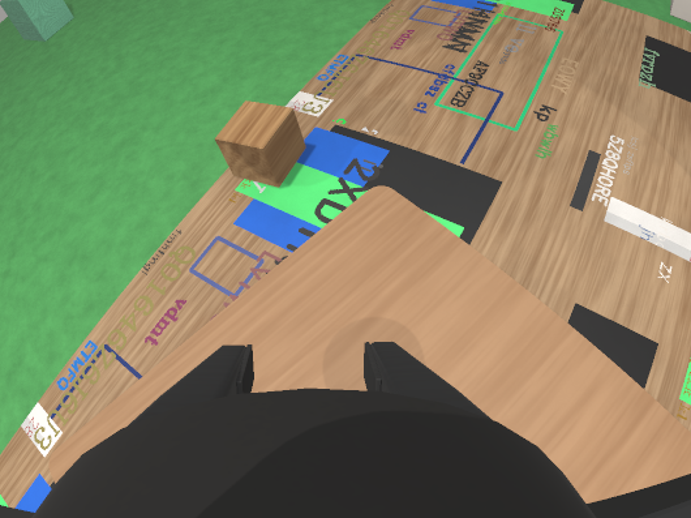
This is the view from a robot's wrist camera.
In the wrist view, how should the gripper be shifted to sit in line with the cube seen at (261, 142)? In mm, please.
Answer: 33 mm to the left, then 62 mm up
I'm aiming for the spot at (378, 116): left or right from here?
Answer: Right
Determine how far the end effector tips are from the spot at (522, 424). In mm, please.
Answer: 187 mm
